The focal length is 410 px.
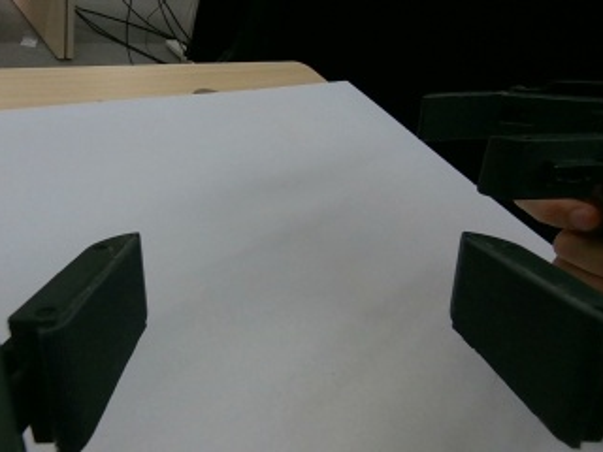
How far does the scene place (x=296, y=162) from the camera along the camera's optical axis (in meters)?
0.441

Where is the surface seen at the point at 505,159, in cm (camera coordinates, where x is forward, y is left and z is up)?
(14.7, -7.0, 2.3)

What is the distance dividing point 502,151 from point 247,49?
4.786ft

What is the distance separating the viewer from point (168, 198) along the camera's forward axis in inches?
12.88

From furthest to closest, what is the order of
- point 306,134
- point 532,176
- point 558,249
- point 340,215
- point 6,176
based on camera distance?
1. point 306,134
2. point 340,215
3. point 6,176
4. point 558,249
5. point 532,176

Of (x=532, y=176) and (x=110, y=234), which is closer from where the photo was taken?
(x=532, y=176)

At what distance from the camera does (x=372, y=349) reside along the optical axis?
30.6cm

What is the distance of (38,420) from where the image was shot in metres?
0.058

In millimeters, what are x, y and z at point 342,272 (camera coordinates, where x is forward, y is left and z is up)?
(351, -33, -39)

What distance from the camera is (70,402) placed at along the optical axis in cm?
5.8

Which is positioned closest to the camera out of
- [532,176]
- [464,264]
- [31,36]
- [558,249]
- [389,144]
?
[464,264]

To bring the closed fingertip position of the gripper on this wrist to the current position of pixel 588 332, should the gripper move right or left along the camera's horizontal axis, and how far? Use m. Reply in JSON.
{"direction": "right", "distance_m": 0.041}

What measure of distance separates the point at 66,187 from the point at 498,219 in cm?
48.7

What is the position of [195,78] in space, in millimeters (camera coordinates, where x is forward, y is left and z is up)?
(523, 140, 194)

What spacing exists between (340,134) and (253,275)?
279mm

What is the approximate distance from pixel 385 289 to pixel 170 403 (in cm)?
20.4

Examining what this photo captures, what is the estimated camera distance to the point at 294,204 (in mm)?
389

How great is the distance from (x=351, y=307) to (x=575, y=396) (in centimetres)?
26.4

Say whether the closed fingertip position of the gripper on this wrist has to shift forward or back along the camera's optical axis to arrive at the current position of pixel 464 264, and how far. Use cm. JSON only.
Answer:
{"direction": "back", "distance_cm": 2.6}

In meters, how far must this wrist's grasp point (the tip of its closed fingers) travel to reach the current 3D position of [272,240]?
0.231

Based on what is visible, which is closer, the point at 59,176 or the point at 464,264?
the point at 464,264

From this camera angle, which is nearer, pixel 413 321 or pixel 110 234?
pixel 110 234

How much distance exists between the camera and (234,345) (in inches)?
10.30

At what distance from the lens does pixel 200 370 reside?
24.1 centimetres

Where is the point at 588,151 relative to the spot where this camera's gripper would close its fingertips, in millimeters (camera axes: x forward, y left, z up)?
(35, -98, 32)

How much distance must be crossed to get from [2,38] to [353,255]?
1.816 meters

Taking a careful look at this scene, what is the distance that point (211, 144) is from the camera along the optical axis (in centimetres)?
40.3
